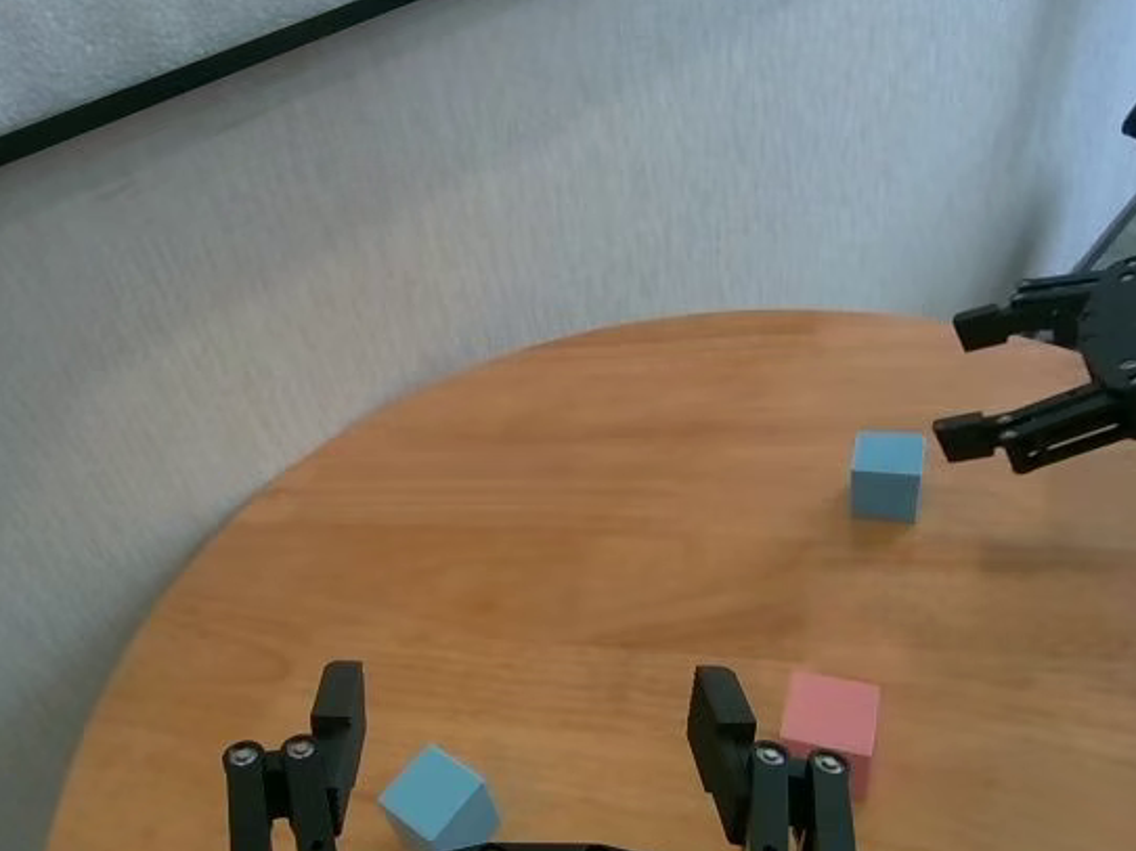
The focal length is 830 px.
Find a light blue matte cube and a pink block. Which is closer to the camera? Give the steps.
Light blue matte cube: pixel (885, 470), depth ≈ 37.6 cm
Pink block: pixel (828, 711), depth ≈ 28.9 cm
Depths: 28.9 < 37.6
Answer: pink block
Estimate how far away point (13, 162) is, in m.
0.396
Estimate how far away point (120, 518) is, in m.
0.489
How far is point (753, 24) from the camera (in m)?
0.754
